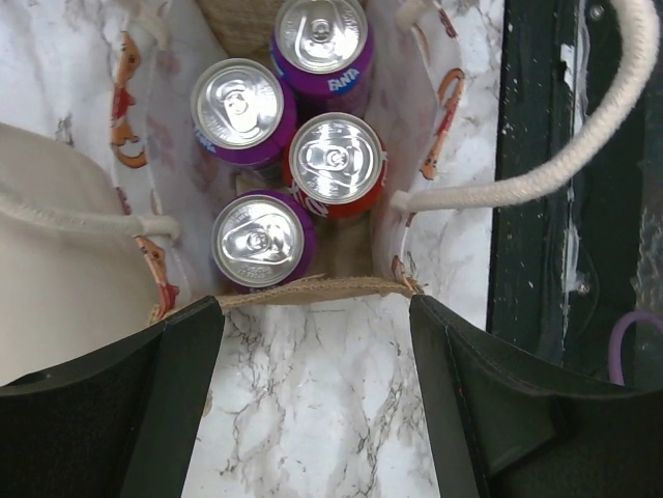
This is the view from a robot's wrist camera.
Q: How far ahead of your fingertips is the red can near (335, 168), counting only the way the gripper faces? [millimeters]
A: 107 mm
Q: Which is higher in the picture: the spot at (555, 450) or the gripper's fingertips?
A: The gripper's fingertips
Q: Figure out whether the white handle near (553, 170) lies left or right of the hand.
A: Right
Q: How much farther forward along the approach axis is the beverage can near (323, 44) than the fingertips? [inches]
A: 6.5 in
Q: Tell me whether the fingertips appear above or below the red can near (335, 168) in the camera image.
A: Below
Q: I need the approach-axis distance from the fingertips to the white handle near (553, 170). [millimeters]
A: 31 mm
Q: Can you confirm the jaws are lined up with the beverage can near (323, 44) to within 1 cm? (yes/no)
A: No
